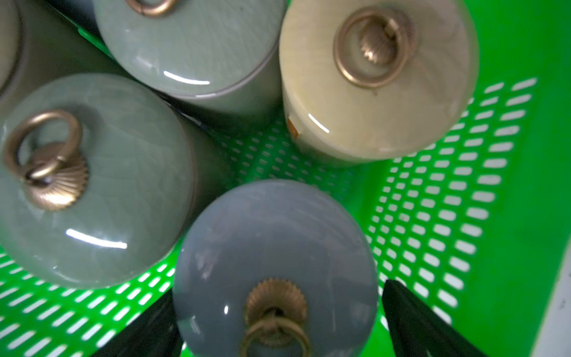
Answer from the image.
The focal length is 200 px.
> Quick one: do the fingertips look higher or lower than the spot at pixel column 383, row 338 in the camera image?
higher
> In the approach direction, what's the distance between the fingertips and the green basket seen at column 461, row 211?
0.7 inches
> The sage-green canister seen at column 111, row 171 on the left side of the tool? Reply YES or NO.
YES
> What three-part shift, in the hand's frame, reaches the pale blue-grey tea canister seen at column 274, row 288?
left 0.1 inches, up 1.3 inches, back 0.9 inches
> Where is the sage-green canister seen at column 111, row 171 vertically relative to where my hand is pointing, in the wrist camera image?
up 2.3 inches
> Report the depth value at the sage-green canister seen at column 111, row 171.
2.7 inches
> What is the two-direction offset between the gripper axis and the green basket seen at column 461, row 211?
right 3.3 inches, up 1.2 inches
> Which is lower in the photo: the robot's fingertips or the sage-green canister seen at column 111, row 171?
the robot's fingertips
